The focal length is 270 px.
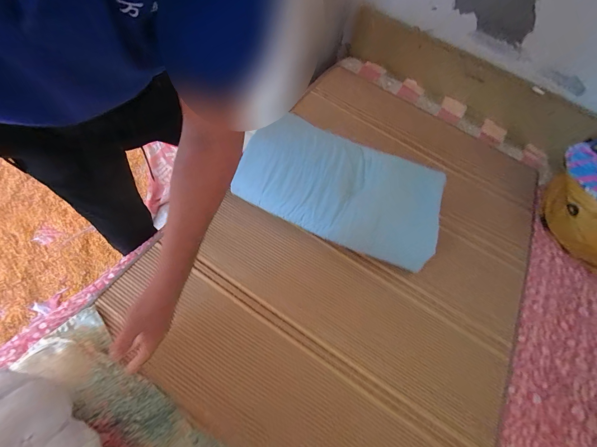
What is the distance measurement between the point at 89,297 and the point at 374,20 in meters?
1.504

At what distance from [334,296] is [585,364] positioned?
2.092ft

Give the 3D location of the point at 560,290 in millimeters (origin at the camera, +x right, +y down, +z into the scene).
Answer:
(726, 185, 735)

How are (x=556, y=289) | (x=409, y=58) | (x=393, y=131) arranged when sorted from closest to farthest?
(x=556, y=289) → (x=393, y=131) → (x=409, y=58)

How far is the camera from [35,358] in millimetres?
541

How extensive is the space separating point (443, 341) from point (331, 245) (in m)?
0.373

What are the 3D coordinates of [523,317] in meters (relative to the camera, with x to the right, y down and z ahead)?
(0.609, 0.256, 0.719)

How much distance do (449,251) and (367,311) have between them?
0.313 m

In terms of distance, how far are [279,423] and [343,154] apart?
0.691m

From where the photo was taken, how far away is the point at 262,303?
68.1cm

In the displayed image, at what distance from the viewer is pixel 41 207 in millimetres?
1141

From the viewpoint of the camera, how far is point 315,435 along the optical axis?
0.575 meters

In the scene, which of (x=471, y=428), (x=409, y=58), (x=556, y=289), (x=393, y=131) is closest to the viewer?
(x=471, y=428)

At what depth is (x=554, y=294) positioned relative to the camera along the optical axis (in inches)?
28.92

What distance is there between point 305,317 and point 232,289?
20.2 cm

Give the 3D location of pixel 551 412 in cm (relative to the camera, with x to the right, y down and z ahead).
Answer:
(58.9, 43.9, 61.7)

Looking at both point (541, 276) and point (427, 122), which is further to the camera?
point (427, 122)

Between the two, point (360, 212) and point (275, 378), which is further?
point (360, 212)

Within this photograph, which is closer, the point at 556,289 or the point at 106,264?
the point at 556,289

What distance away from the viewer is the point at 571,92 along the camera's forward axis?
0.746 metres

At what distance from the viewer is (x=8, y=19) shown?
180 millimetres

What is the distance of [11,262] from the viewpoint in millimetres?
1025

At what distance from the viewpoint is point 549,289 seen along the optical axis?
0.742 metres
